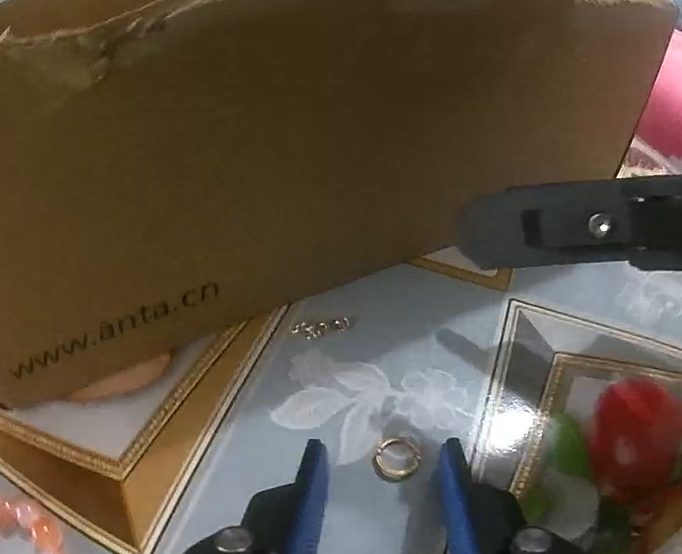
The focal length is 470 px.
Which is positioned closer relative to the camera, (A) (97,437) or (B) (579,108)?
(A) (97,437)

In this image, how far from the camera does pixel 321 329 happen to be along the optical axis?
159 mm

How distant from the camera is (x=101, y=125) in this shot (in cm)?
9.3

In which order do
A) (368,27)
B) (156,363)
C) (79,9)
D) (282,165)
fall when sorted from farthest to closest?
(79,9), (156,363), (282,165), (368,27)

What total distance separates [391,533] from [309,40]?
12.6 cm

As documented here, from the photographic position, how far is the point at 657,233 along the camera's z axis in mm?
76

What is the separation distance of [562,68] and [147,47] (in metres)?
0.132

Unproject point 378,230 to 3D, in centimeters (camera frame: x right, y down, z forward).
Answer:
(1.3, -1.6, 16.2)

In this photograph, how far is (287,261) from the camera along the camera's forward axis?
15.1cm

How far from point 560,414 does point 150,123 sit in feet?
0.470

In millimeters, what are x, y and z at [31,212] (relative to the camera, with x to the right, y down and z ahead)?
(-76, -18, 96)

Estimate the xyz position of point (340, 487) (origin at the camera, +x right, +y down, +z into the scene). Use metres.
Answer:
(-0.001, 0.057, 0.120)

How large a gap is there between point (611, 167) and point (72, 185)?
225 millimetres

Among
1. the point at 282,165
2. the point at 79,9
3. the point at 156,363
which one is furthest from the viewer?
the point at 79,9

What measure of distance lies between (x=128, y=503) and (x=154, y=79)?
0.112 meters

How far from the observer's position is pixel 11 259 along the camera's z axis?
101 millimetres

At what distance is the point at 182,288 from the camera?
138 mm

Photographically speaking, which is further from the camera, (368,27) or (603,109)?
(603,109)

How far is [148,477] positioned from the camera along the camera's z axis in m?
0.122

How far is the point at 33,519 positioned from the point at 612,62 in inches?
10.18

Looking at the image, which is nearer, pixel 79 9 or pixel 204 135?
pixel 204 135

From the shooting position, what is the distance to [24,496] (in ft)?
0.373

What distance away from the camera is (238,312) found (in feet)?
0.516
